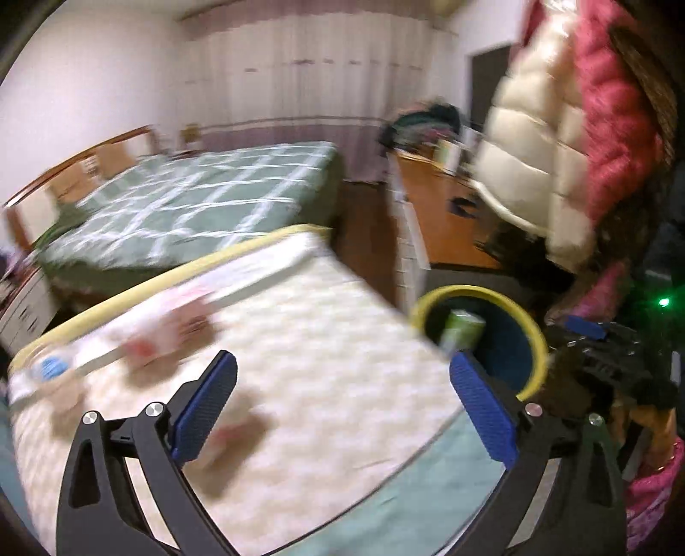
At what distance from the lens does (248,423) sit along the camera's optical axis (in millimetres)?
211

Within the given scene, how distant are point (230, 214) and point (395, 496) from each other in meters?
0.998

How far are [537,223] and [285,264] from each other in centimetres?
47.4

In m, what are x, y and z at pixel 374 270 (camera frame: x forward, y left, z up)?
(1.673, -0.223, 0.075)

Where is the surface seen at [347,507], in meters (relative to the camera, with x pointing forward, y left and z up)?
(0.154, -0.006, -0.182)

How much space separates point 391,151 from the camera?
194.5 centimetres

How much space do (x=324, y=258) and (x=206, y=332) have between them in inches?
7.86

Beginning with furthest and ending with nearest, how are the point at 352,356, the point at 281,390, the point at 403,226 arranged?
the point at 403,226 → the point at 352,356 → the point at 281,390

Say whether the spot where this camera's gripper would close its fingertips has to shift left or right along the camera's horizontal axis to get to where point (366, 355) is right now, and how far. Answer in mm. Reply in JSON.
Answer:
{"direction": "right", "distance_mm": 29}

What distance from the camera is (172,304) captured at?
0.250m

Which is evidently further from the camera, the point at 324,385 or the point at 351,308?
the point at 351,308

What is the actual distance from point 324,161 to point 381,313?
5.015 ft

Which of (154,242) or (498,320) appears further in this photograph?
(154,242)

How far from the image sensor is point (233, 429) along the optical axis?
0.204 metres

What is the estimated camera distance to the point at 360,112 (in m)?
2.404

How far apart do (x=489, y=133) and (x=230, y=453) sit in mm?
751

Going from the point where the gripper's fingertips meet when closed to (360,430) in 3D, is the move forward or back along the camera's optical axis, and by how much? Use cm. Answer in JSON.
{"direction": "forward", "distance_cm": 8.1}

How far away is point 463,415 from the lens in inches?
8.50

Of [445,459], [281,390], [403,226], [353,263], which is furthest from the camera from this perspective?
[353,263]

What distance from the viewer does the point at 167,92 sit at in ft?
6.648

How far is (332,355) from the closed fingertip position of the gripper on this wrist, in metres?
0.155

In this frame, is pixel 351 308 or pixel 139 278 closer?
pixel 351 308

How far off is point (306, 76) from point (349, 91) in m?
0.501

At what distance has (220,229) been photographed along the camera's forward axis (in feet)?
2.724

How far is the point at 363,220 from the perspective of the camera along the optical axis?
7.221ft

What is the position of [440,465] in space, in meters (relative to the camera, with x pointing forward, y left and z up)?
(0.179, -0.089, -0.163)

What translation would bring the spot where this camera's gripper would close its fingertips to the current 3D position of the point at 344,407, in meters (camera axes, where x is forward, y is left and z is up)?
(0.100, -0.005, -0.084)
